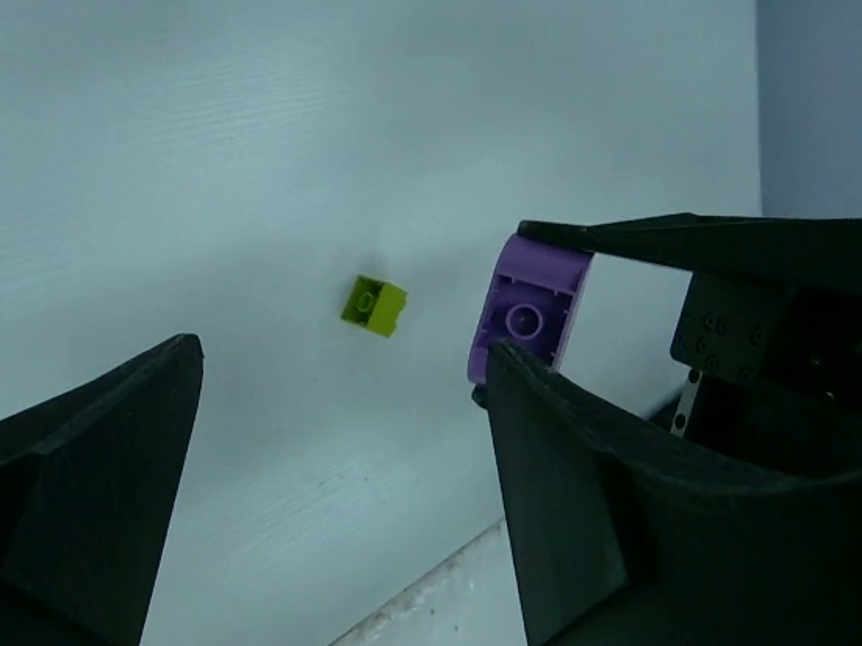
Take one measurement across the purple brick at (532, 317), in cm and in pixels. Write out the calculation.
Actual span ~ 3.1 cm
Opposite edges: (486, 304), (570, 329)
Apparent span = sqrt((570 - 486)**2 + (329 - 304)**2) = 88 px
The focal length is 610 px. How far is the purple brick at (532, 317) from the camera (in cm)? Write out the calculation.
Distance = focal length * actual span / apparent span = 610 * 3.1 / 88 = 21.5 cm
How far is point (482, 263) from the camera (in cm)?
45.9
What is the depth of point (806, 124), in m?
0.66
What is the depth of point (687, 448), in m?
0.08
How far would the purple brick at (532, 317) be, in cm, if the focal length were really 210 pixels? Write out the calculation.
Distance = focal length * actual span / apparent span = 210 * 3.1 / 88 = 7.4 cm
